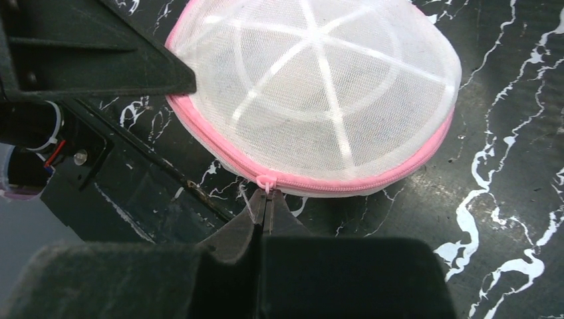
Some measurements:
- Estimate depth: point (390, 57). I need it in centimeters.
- About 13.9 centimeters.
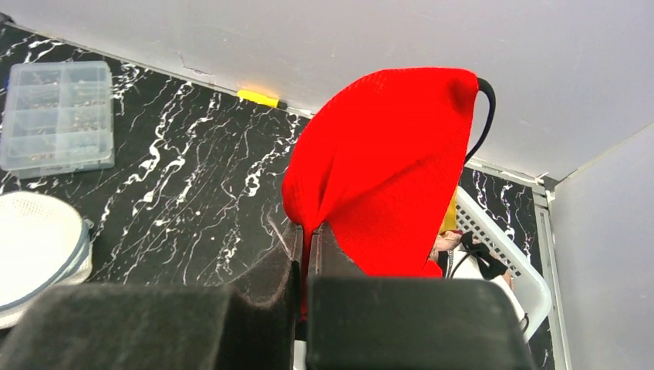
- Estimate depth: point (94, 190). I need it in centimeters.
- About 50.3 centimeters.
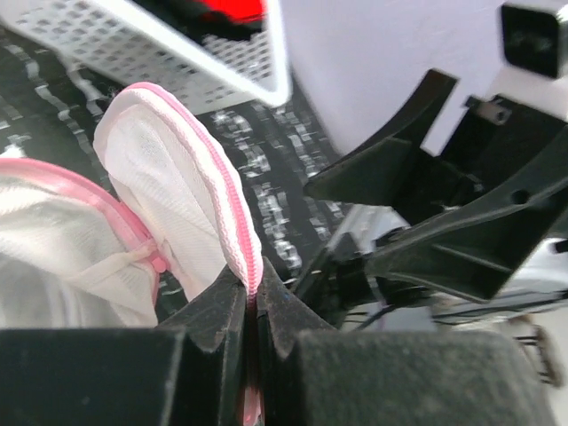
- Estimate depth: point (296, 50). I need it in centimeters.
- About 69.2 centimeters.
